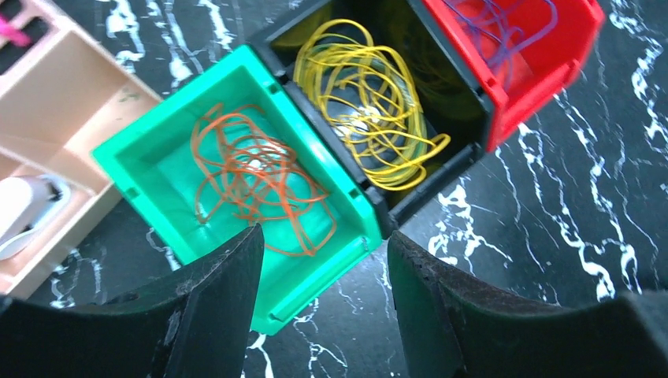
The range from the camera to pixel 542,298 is 34.9 centimeters.
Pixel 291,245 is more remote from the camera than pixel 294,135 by 6.2 centimeters.
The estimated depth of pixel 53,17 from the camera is 19.6 centimeters.
